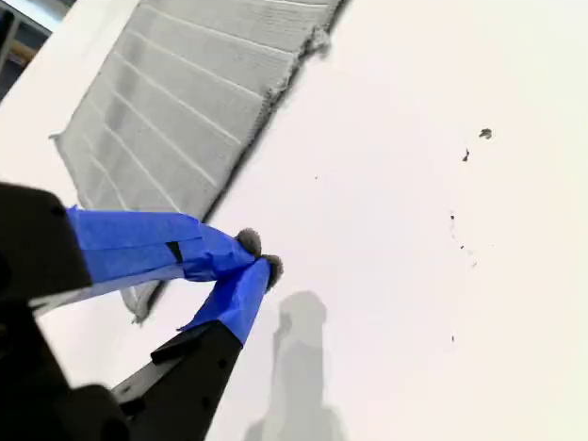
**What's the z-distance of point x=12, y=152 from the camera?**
Depth: 21.4 inches.

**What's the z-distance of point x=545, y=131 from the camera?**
Depth: 5.3 inches.

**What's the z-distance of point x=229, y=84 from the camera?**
Depth: 10.5 inches.

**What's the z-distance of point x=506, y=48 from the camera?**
Depth: 6.0 inches.

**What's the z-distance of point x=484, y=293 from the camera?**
Depth: 5.1 inches.

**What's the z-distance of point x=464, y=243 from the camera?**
Depth: 5.4 inches.

